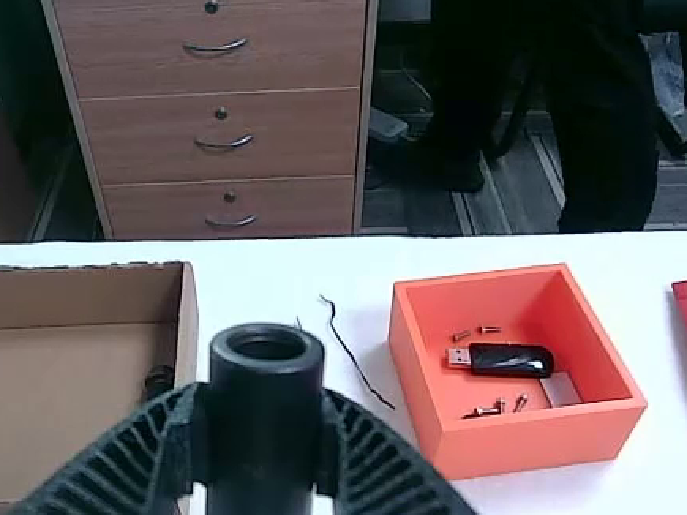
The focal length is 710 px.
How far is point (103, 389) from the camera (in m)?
0.414
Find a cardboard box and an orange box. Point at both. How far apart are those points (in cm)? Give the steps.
Cardboard box: at (21, 364), depth ≈ 43.0 cm
Orange box: at (537, 305), depth ≈ 41.7 cm
Gap in the image plane ≈ 30.9 cm
Depth gap = 43.0 - 41.7 = 1.3 cm
Distance = sqrt(gap in the image plane^2 + depth gap^2) = sqrt(30.9^2 + 1.3^2) = 30.9 cm
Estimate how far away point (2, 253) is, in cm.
50.4
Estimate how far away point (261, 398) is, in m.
0.132
